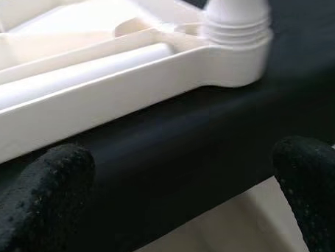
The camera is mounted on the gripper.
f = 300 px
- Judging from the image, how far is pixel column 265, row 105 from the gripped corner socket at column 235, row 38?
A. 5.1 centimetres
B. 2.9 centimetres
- A. 5.1 centimetres
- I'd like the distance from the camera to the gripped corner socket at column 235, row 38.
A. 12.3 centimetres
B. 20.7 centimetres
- B. 20.7 centimetres
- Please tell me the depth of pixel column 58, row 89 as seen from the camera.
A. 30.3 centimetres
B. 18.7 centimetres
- B. 18.7 centimetres
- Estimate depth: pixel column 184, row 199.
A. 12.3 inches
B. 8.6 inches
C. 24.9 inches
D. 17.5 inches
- B. 8.6 inches
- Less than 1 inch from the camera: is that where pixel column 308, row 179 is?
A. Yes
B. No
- B. No
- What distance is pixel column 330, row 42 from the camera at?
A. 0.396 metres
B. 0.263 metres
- B. 0.263 metres
